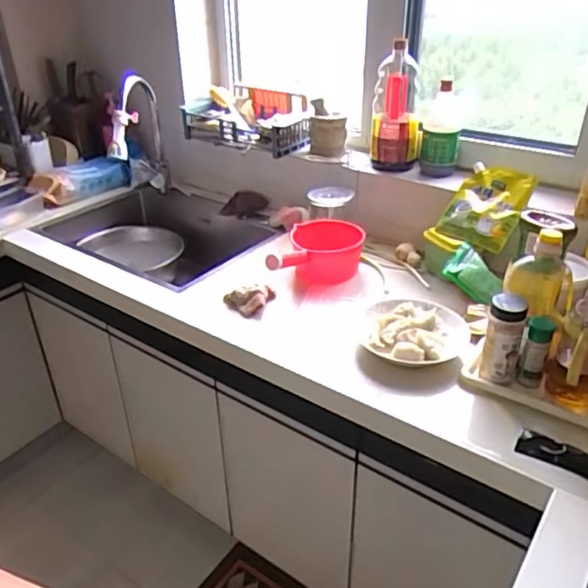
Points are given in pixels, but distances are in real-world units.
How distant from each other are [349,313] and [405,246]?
304 millimetres

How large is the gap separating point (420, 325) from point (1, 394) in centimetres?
134.8

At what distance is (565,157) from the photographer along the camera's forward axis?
131.7 centimetres

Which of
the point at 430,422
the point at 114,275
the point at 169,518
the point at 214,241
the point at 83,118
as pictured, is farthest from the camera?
the point at 169,518

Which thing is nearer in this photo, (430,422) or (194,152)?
(430,422)

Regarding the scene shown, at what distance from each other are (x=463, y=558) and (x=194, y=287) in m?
0.795

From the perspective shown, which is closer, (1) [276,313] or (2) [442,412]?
(2) [442,412]

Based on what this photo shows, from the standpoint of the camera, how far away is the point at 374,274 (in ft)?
4.478

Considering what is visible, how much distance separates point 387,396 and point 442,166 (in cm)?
71.9

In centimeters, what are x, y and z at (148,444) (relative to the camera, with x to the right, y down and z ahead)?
(-41.7, 43.3, 162.9)

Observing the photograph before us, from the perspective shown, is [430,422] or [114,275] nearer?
[430,422]

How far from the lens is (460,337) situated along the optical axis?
1.105 metres

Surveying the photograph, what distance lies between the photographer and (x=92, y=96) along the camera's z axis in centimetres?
187.8

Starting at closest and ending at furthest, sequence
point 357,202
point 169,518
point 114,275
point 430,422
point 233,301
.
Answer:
point 430,422
point 233,301
point 114,275
point 357,202
point 169,518

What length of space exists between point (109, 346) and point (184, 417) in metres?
0.297

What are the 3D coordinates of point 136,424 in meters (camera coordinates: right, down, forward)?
(-0.450, 0.374, 1.623)

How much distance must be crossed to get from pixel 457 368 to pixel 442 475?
7.21 inches

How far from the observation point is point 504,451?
840 millimetres

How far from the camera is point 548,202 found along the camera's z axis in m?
1.315

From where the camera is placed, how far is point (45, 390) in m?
1.786

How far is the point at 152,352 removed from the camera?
1.400 metres

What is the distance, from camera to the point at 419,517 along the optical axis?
105.1 cm

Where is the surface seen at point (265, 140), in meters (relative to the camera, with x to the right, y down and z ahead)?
(-0.082, -0.442, 1.629)
